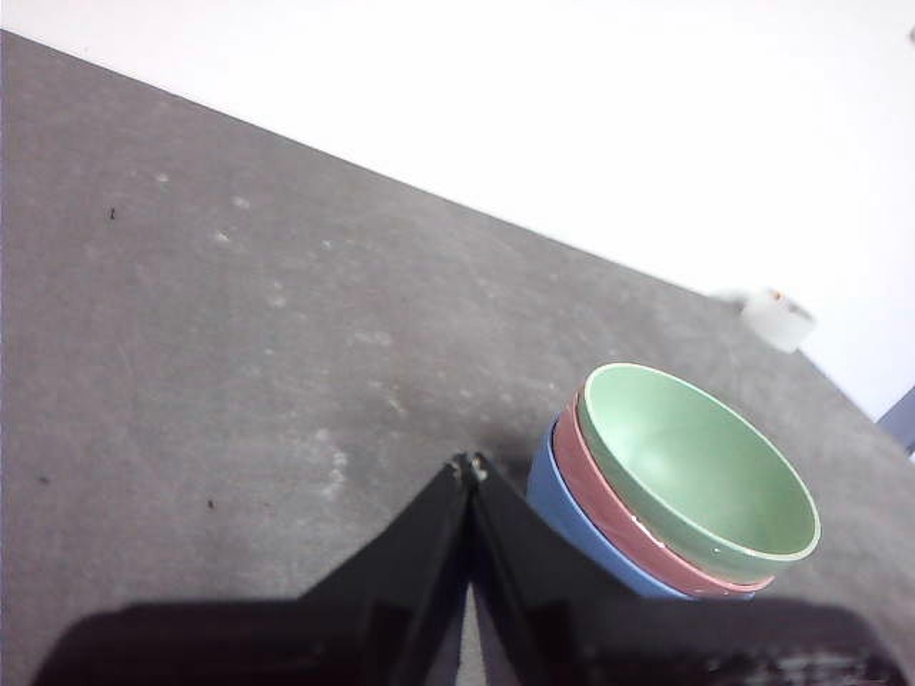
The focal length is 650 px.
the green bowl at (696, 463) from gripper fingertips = 34.9 cm
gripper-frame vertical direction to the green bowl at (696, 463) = down
